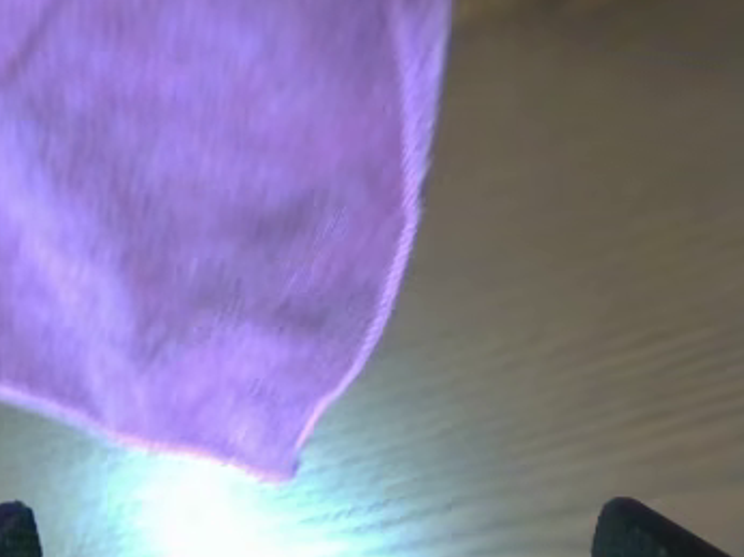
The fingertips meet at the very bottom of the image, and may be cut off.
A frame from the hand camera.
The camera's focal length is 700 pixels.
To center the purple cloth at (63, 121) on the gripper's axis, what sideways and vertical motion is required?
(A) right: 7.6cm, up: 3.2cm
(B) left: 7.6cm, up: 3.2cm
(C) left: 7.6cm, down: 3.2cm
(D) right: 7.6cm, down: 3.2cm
B

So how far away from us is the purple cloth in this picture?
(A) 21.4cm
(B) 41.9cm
A

